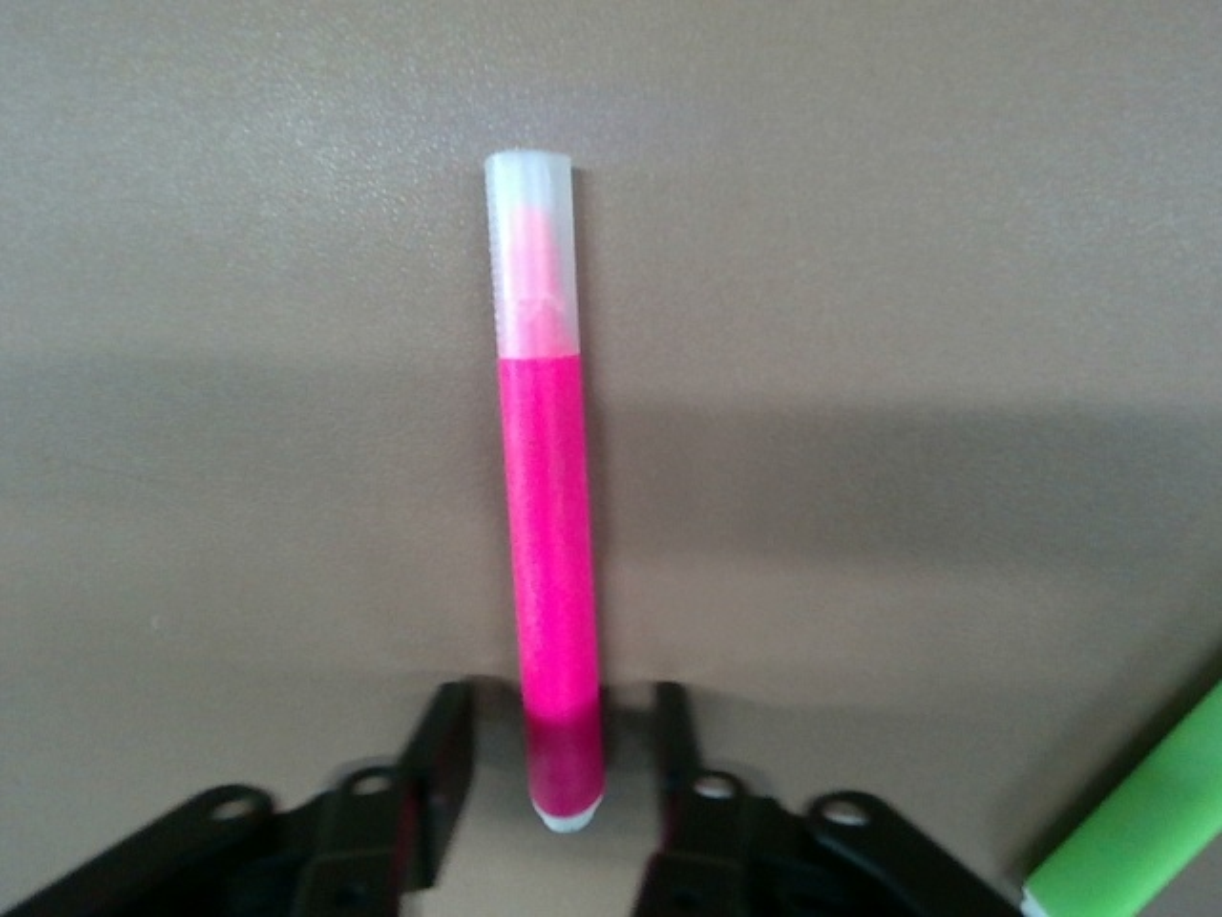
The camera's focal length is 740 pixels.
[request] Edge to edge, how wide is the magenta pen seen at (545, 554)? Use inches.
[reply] 0.6 in
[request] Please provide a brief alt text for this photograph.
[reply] Black gripper beside a pink marker
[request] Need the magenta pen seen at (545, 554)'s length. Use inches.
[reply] 5.1 in
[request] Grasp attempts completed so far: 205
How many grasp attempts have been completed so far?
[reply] A total of 205 grasp attempts have been completed so far.
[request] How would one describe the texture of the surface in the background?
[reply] Fine and grainy
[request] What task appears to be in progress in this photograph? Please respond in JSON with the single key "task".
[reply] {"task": "positioning a gripper to pick up a marker"}
